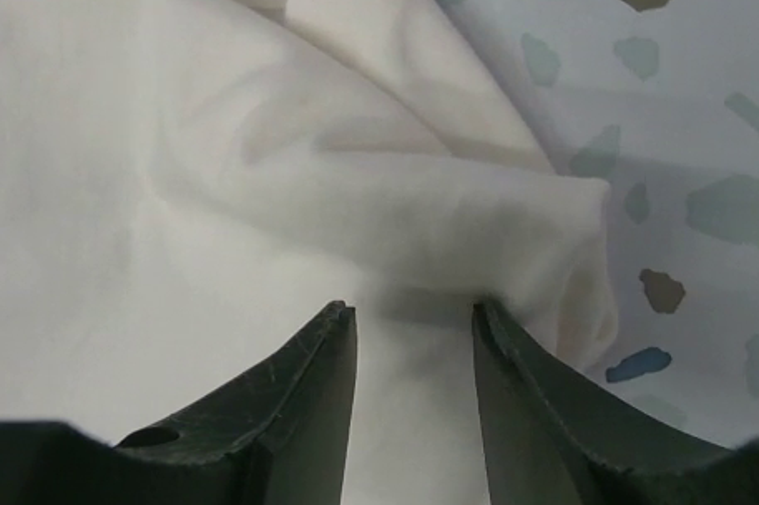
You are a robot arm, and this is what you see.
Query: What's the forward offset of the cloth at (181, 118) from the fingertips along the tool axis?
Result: 4.5 centimetres
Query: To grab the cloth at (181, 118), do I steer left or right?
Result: left
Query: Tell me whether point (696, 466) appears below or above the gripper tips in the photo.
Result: below
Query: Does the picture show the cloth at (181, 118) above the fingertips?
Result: yes
